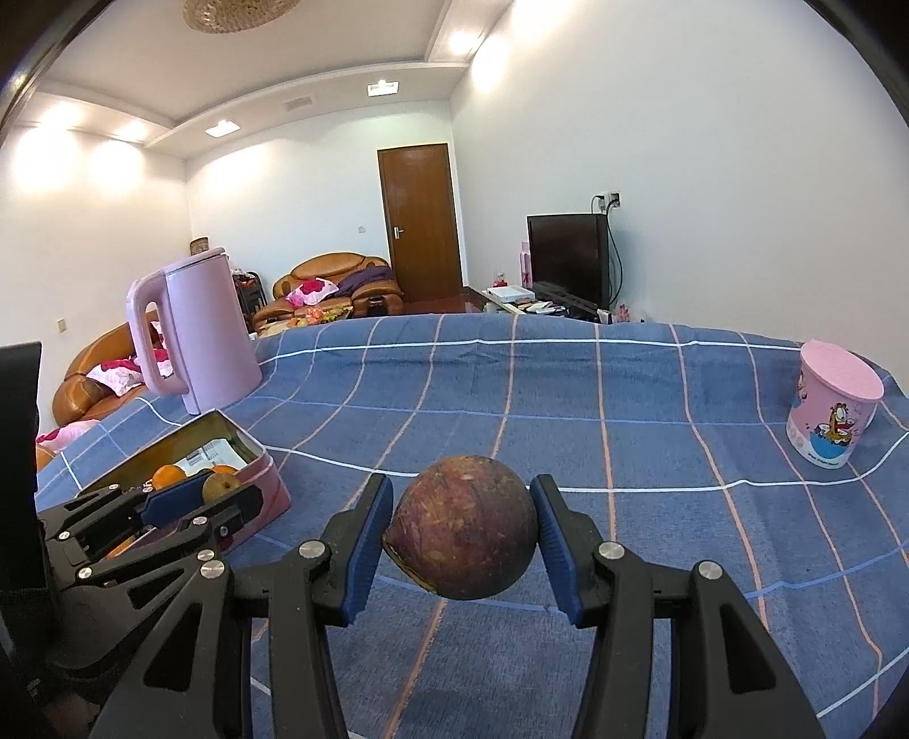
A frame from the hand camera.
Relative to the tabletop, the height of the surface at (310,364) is 2 centimetres.
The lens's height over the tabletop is 17 centimetres.
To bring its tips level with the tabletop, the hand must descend 8 centimetres.
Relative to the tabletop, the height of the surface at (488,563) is 9 centimetres.
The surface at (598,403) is 0 centimetres above the tabletop.
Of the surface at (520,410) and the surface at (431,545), the surface at (520,410) is lower.
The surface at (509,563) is 8 centimetres above the tabletop.
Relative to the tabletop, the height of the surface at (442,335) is 5 centimetres.
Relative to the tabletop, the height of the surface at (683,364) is 3 centimetres.
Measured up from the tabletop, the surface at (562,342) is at 4 centimetres.
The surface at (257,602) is 10 centimetres above the tabletop.
